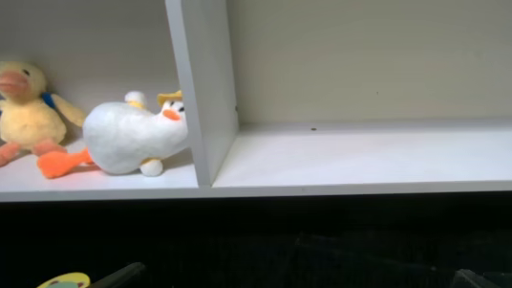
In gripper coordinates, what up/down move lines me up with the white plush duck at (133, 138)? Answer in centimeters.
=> 4.4 cm down
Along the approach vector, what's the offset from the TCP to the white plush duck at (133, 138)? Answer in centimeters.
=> About 22.2 cm
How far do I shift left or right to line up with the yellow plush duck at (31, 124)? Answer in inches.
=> 13.2 in left
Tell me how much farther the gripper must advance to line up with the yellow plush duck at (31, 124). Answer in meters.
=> About 0.285 m
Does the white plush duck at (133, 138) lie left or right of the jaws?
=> Left
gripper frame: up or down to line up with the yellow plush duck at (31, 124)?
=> Down
